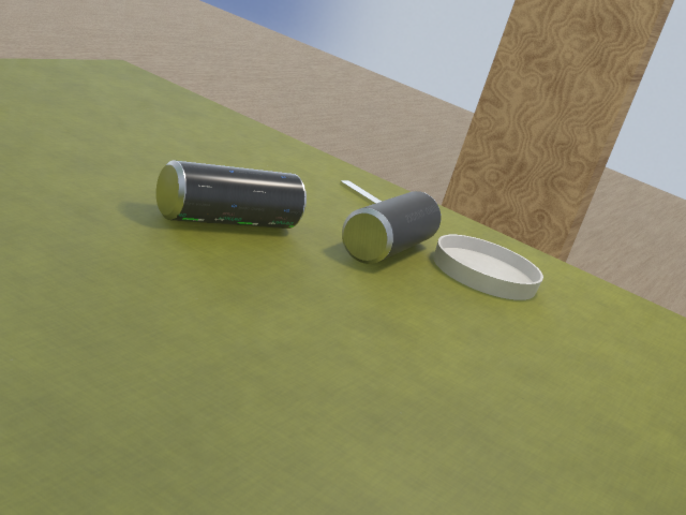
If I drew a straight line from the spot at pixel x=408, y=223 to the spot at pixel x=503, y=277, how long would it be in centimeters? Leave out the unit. 12.8
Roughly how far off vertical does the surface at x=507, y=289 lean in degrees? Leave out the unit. 4
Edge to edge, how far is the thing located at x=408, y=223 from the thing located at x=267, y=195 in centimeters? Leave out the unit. 3.9
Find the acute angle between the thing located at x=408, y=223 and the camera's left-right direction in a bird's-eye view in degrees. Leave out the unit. 63
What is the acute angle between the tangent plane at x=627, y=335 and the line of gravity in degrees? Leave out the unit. 90
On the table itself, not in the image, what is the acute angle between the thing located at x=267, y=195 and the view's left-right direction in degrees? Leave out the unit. 33
